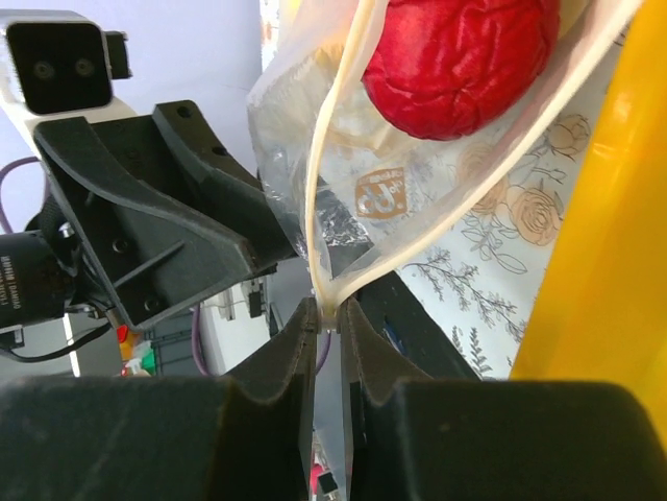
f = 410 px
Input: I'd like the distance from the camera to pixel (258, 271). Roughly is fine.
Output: The depth is 0.14 m.
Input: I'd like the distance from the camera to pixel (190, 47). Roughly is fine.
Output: The depth is 0.57 m.
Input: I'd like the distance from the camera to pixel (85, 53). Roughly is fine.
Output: The depth is 0.19 m.
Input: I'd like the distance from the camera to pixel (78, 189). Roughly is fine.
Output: The depth is 0.17 m.
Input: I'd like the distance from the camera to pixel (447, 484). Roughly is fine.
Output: The depth is 0.03 m.
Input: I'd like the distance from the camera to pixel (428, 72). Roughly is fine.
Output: The depth is 0.13 m.
